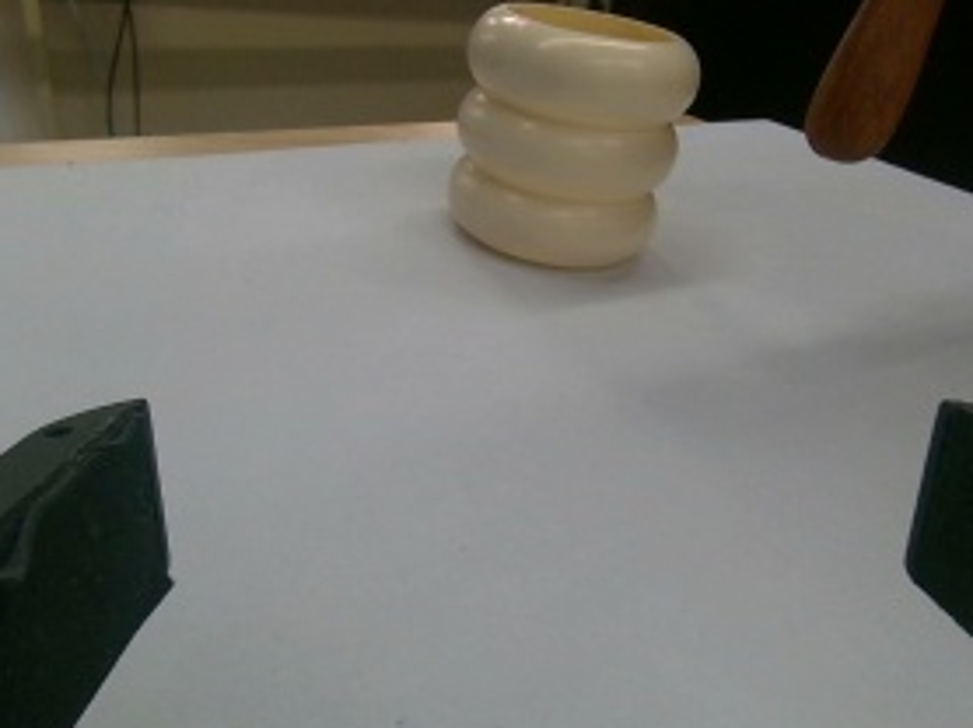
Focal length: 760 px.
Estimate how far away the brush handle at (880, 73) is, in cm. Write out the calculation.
Actual span ≈ 2.8 cm
Edges: (833, 54), (911, 87)
Span in the image = sqrt((911 - 833)^2 + (87 - 54)^2) = 85 px
Depth = focal length * actual span / span in the image = 760 * 2.8 / 85 = 25.0 cm
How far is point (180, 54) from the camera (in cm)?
142.3
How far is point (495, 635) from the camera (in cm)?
17.9
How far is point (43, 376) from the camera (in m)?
0.237
